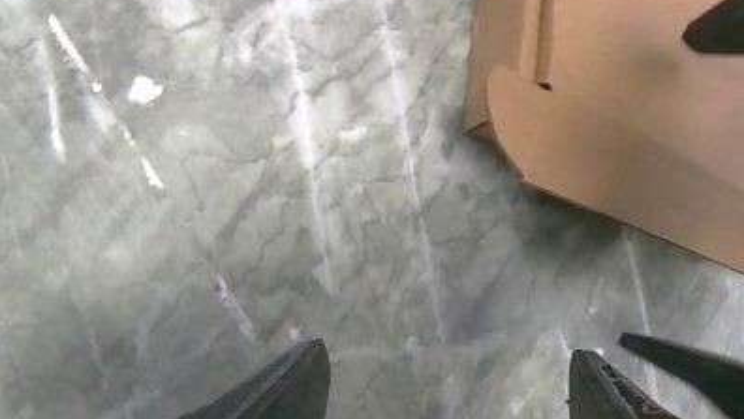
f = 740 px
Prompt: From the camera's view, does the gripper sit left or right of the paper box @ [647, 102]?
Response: left

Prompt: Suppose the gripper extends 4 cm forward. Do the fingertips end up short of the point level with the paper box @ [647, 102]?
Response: yes

